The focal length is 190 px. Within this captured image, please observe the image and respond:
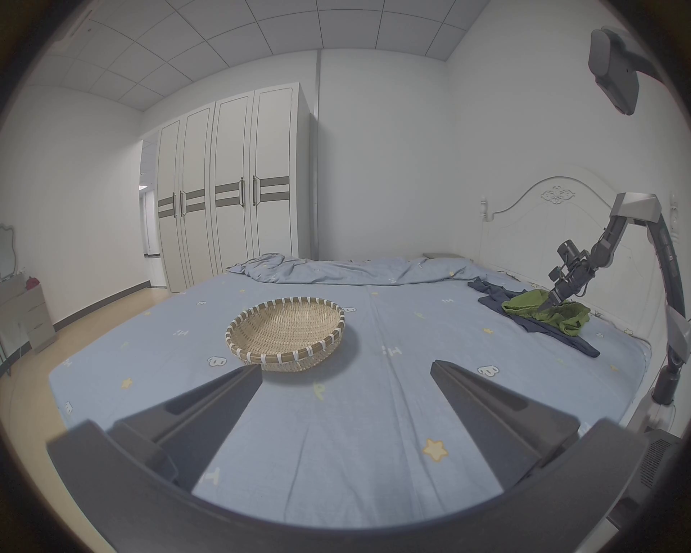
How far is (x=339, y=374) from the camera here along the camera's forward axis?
1.142ft

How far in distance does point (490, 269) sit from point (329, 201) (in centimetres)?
155.6

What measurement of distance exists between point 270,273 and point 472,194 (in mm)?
1817

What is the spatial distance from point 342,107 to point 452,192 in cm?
147.4

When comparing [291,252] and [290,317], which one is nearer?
[290,317]

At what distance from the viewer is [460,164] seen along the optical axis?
158.2 cm

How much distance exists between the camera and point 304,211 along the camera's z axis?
159.5cm

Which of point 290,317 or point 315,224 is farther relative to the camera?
point 315,224

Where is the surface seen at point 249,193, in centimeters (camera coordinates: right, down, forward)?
(-76.3, -65.5, 129.9)

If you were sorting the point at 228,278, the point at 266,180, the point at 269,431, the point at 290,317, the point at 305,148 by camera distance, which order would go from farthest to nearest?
1. the point at 305,148
2. the point at 266,180
3. the point at 228,278
4. the point at 290,317
5. the point at 269,431

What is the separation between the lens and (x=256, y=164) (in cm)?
123.8

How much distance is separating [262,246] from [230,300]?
826mm

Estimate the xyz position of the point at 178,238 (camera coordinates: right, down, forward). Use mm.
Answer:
(-1612, -360, 1391)

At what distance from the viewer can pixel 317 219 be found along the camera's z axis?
6.057 feet

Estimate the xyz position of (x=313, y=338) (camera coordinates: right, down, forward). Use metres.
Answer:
(-0.083, 0.160, 0.462)

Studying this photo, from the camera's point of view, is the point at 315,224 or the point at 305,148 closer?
the point at 305,148

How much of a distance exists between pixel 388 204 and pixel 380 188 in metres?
0.186

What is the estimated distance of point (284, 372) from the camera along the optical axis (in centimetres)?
34.4

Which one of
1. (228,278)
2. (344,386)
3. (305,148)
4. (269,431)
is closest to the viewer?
(269,431)

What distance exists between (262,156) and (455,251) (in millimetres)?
2067

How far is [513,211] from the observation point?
0.965 metres

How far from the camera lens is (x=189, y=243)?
4.621ft

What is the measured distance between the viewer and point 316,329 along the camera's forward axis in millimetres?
493
